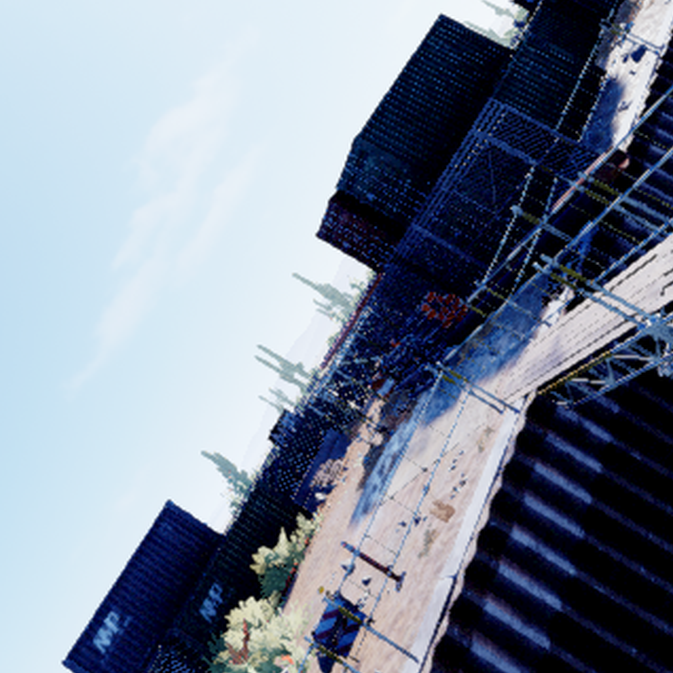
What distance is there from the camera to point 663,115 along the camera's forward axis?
1355 centimetres

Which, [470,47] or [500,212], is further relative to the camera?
[470,47]

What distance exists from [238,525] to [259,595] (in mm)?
2463

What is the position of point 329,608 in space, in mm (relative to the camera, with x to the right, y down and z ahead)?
(-185, 4527, 12409)

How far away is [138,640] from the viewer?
2444cm

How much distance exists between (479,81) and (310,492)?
17.5 m

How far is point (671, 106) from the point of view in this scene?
542 inches

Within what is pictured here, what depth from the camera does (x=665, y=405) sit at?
1108 cm

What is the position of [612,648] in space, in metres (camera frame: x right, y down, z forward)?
(3.46, 3.86, 9.62)

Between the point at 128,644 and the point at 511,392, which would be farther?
the point at 128,644

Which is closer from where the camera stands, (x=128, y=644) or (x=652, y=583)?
(x=652, y=583)

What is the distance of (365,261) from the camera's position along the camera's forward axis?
2304 cm

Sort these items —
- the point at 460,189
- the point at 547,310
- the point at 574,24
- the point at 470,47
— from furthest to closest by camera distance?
the point at 574,24, the point at 470,47, the point at 460,189, the point at 547,310

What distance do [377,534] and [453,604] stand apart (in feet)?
20.8

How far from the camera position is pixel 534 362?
1139cm

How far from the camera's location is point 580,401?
403 inches

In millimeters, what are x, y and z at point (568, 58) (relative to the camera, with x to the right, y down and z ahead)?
(6614, -8047, 19014)

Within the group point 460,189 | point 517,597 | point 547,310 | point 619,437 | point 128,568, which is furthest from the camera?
point 128,568

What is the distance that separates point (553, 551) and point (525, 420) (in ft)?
5.75

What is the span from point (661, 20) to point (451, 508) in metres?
13.4

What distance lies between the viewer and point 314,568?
2194 cm

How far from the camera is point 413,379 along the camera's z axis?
1909 cm

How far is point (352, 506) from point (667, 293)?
1500 cm
